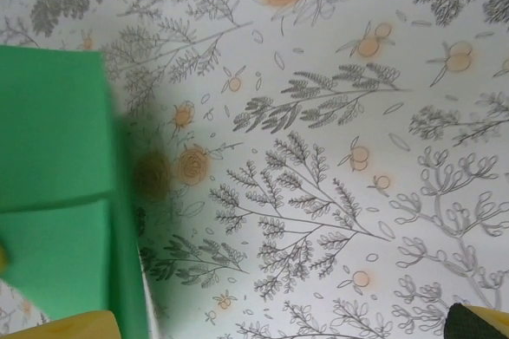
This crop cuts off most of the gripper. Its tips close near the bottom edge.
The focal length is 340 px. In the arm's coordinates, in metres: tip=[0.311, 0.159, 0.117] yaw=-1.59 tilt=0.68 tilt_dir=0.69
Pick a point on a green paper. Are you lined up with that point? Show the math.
Green paper: pixel (62, 156)
Going straight down, the gripper lands at: (370, 268)
Gap right in the image ≈ -0.149 m
Gap up in the image ≈ 0.063 m
Image right, in the arm's axes = (cos(yaw), sin(yaw)) = (cos(-1.59), sin(-1.59)) = (-0.019, -1.000)
Image up, in the arm's axes = (-sin(yaw), cos(yaw)) = (1.000, -0.019)
Move = gap right × image right + gap up × image up = -0.149 × (-0.019, -1.000) + 0.063 × (1.000, -0.019) = (0.066, 0.148) m
Goal = tip + move = (0.311, 0.159) + (0.066, 0.148) = (0.377, 0.307) m
Distance to move = √(0.066² + 0.148²) = 0.162 m
Lined up (within 0.02 m)? 0.162 ≥ 0.02, so no
